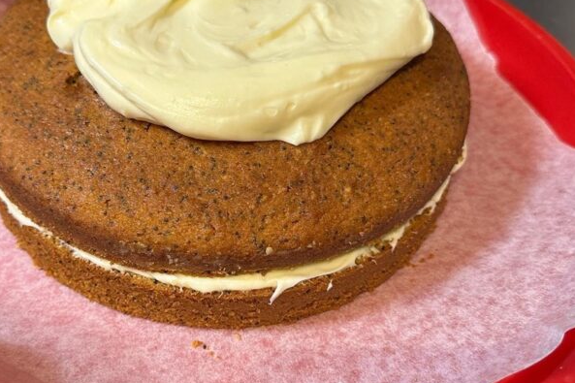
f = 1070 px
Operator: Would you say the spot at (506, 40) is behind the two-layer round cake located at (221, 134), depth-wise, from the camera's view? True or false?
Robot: true
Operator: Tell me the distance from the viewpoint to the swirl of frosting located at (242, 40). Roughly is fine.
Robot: Roughly 449 mm.
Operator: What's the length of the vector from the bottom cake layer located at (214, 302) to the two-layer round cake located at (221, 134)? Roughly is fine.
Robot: The distance is about 73 mm.
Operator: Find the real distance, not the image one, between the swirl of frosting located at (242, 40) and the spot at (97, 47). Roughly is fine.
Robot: Best guess: 61 mm.
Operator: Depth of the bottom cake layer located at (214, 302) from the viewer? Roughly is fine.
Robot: Close to 450 mm.
